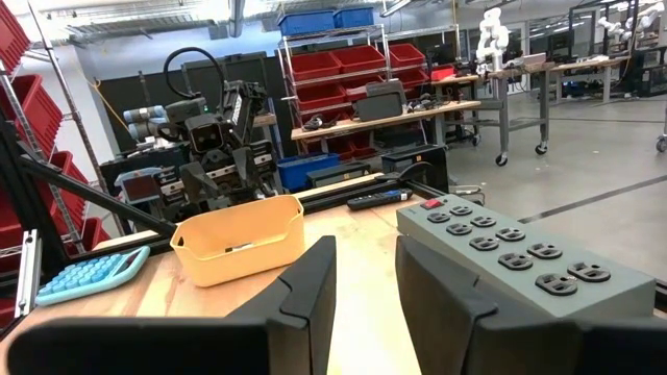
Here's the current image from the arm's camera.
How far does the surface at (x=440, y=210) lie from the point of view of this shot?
0.52 metres
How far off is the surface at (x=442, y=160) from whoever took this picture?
2.50 metres
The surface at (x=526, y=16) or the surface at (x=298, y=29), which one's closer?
the surface at (x=298, y=29)
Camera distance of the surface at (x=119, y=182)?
2.31 metres
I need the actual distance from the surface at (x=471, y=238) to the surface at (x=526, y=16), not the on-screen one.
5.38 metres
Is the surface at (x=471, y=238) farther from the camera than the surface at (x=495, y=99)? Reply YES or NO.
NO
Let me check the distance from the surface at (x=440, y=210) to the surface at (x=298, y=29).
2.97 metres
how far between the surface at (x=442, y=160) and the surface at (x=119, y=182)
2.30 metres
